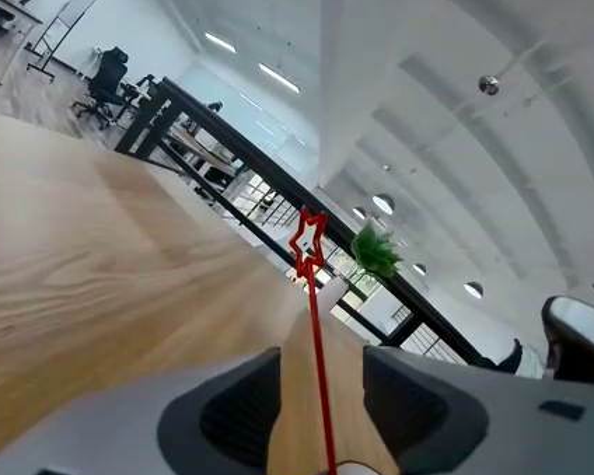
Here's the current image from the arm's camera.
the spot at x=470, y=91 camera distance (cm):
191
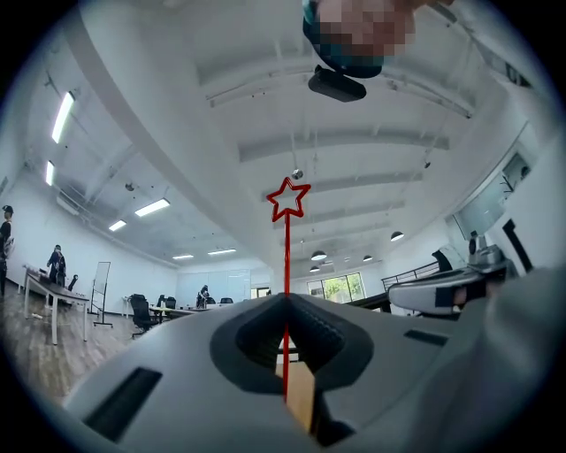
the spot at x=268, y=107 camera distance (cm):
170
